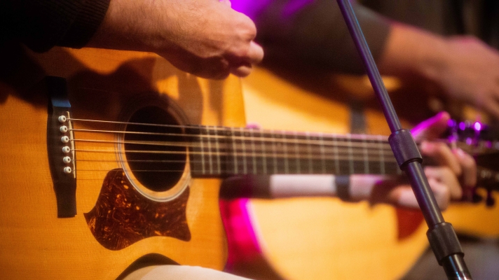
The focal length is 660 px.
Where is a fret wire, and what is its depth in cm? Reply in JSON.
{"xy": [209, 150], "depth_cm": 80.1}
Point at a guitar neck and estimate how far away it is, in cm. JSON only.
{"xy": [285, 152], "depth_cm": 89.3}
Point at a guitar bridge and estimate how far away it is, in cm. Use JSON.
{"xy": [61, 148], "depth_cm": 67.5}
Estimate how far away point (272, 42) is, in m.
1.064
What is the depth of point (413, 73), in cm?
119.0
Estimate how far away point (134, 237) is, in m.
0.722
